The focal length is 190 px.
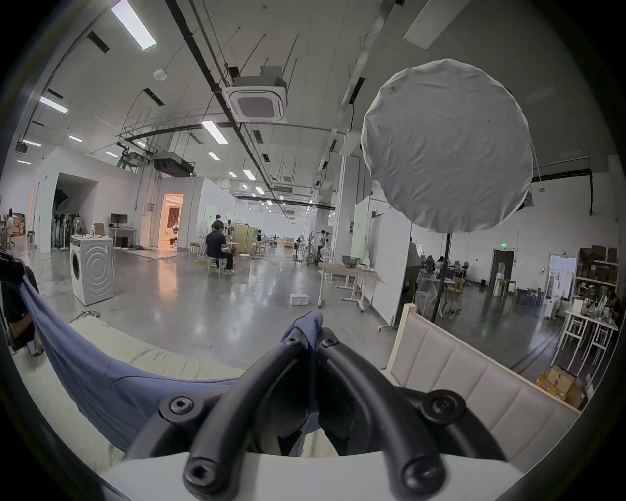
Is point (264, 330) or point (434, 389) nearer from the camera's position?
point (434, 389)

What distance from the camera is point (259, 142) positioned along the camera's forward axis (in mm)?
6261

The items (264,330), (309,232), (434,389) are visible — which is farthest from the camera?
(309,232)

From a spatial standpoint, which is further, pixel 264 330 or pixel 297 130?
pixel 297 130

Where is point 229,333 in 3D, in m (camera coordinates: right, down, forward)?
(-0.949, 0.933, 1.815)

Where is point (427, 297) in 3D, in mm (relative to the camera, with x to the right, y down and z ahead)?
(2093, 865, 2925)

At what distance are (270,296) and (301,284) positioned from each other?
120.8 centimetres

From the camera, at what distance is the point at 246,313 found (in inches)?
95.20

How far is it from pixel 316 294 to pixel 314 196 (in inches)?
181.10

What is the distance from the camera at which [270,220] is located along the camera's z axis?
6877mm

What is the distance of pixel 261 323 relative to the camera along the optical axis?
7.256 feet

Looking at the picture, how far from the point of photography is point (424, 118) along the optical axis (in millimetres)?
534

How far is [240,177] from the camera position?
6979mm

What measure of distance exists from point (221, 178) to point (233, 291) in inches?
230.17

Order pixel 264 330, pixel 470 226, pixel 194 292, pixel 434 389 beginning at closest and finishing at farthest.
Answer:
pixel 434 389 < pixel 470 226 < pixel 264 330 < pixel 194 292

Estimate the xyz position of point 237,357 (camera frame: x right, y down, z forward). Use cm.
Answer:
(-69.7, 98.1, 143.0)

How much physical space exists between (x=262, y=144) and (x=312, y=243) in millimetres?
4439

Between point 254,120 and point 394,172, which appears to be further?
point 254,120

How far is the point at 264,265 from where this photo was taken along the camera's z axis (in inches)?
234.07

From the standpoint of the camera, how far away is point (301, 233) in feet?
22.930

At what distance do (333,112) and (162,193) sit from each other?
6.866 m

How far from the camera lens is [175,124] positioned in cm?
394.4

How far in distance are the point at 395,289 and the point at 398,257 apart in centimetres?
46.7
